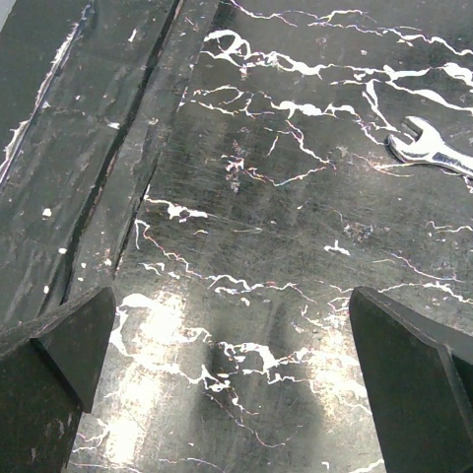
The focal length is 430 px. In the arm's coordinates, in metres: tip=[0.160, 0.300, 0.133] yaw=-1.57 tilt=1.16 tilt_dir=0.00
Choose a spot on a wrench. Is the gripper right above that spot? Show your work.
Wrench: pixel (428, 150)
Going straight down, the gripper lands at: (233, 327)
Gap right in the picture ≈ 0.132 m
Gap up in the picture ≈ 0.114 m
Picture right, in the arm's axes = (cos(yaw), sin(yaw)) = (cos(-1.57), sin(-1.57)) = (0.001, -1.000)
Picture up, in the arm's axes = (-sin(yaw), cos(yaw)) = (1.000, 0.001)
Move = gap right × picture right + gap up × picture up = 0.132 × (0.001, -1.000) + 0.114 × (1.000, 0.001) = (0.114, -0.132) m
New position = tip + move = (0.160, 0.300) + (0.114, -0.132) = (0.274, 0.168) m
Length of the move = √(0.114² + (-0.132)²) = 0.174 m
Lined up (within 0.02 m)? 0.174 ≥ 0.02, so no
